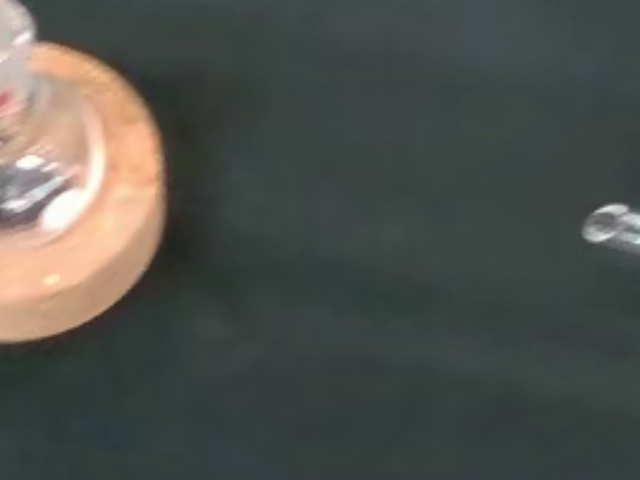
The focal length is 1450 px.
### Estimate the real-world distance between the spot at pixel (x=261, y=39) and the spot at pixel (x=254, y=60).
8 millimetres

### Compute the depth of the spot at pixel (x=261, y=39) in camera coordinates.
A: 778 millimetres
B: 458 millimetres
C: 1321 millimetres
B

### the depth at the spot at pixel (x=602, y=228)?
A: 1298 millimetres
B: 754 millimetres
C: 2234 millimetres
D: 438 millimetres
D

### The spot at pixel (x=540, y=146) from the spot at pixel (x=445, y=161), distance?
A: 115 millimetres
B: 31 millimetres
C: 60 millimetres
B

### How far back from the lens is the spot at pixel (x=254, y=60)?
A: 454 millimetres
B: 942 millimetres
A

